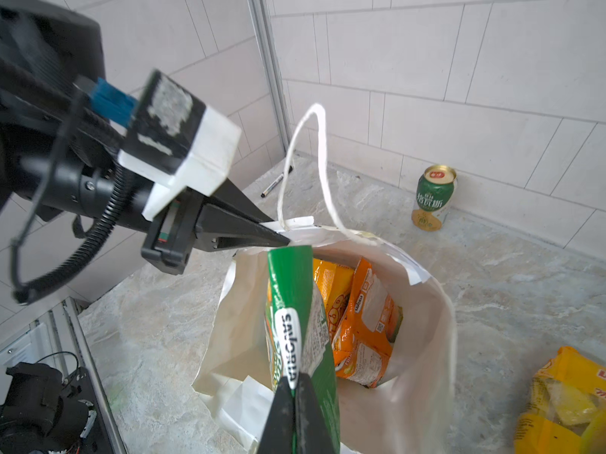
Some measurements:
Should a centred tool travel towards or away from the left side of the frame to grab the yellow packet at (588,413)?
Away from.
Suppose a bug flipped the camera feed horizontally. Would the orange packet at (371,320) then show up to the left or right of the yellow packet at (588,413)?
Right.
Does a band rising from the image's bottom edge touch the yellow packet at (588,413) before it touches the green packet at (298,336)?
Yes.
